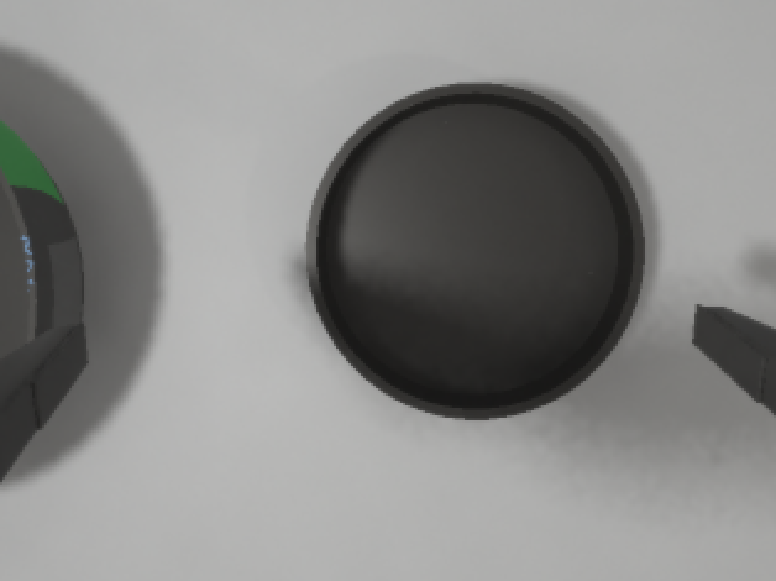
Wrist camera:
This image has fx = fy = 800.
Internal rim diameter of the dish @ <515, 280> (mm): 78
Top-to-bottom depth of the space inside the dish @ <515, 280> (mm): 16
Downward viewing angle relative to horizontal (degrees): 84
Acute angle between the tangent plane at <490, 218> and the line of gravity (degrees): 90
